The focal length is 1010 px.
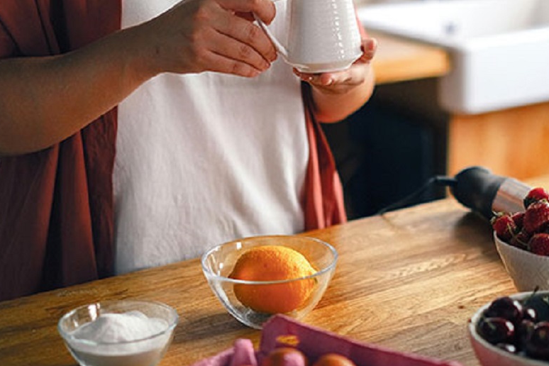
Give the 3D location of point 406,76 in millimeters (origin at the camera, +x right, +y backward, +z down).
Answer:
(319, -2447, -258)

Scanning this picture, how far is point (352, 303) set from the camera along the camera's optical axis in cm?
120

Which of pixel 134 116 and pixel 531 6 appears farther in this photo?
pixel 531 6

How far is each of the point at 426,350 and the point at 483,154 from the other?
163 cm

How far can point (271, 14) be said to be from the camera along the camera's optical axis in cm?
122

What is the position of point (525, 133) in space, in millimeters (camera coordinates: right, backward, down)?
(667, -2671, -132)

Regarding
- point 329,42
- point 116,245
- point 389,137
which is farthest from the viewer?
point 389,137

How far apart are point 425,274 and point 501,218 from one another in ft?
0.55

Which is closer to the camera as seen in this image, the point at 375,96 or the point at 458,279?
the point at 458,279

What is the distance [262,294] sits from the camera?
1.11 m

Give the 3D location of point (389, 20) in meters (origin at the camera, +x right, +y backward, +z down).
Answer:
(0.34, -3.00, -0.48)

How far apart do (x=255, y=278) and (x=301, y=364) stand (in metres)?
0.25

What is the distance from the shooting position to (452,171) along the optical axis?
2.59m

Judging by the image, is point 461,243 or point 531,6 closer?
point 461,243

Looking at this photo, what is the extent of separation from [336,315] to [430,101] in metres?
1.52

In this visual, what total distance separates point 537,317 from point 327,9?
1.51 ft

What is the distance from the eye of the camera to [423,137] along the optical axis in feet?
8.68

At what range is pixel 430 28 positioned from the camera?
3095 millimetres

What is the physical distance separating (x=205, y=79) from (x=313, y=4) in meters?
0.30

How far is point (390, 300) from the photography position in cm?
120

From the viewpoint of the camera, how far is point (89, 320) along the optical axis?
110cm

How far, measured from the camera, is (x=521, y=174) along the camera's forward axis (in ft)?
8.84

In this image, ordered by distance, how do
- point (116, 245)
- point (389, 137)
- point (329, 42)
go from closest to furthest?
1. point (329, 42)
2. point (116, 245)
3. point (389, 137)
